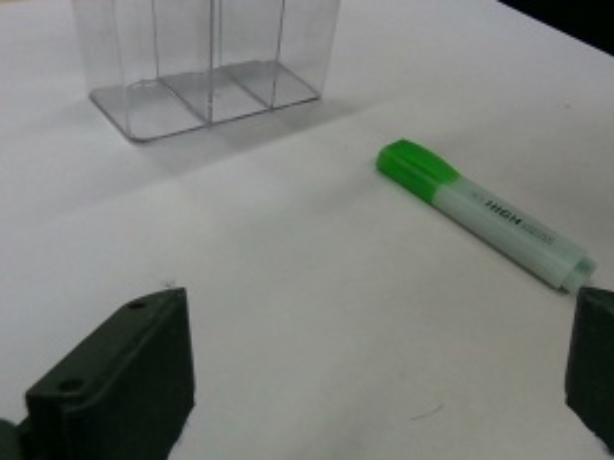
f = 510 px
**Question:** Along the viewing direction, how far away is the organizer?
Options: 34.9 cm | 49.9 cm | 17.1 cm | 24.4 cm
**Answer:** 24.4 cm

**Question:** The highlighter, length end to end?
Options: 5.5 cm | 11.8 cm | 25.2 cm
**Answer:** 11.8 cm

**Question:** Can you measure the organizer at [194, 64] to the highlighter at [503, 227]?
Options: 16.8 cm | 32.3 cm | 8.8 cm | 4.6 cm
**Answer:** 16.8 cm

